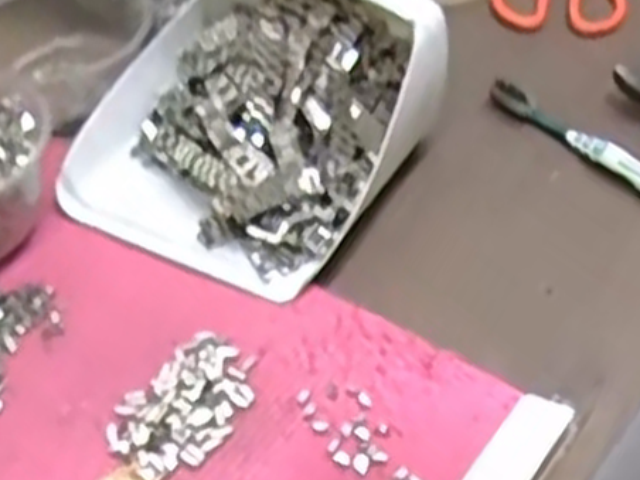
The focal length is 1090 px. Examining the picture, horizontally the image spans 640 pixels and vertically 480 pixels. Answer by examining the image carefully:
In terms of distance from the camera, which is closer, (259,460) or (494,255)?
(259,460)

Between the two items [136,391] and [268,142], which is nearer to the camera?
[136,391]

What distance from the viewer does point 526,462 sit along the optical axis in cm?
44.0

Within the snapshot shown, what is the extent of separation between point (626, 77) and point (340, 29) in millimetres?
167

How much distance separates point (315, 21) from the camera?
57.4 cm

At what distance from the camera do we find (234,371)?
1.560 feet

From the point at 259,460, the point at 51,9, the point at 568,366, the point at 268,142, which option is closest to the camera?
the point at 259,460

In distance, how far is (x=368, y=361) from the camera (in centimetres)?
48.0

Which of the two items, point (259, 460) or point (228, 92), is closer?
point (259, 460)

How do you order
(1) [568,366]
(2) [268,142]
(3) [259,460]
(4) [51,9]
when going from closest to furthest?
(3) [259,460], (1) [568,366], (2) [268,142], (4) [51,9]

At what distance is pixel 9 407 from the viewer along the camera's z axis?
467 millimetres

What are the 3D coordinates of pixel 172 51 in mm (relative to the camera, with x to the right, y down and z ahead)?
(-81, -104, 602)

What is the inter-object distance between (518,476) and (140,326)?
0.18 metres

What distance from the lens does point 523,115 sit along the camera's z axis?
0.61 meters

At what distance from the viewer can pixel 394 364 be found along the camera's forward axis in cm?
47.9

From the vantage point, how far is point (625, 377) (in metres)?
0.48

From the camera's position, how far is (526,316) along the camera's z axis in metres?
0.52

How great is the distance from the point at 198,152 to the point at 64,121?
0.341 feet

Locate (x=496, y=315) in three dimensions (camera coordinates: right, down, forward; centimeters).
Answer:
(8.3, 3.5, 51.6)

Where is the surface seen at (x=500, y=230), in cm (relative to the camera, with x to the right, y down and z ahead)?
(9.1, -0.5, 55.2)

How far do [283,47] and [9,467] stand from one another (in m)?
0.25

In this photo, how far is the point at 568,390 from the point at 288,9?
0.25 m
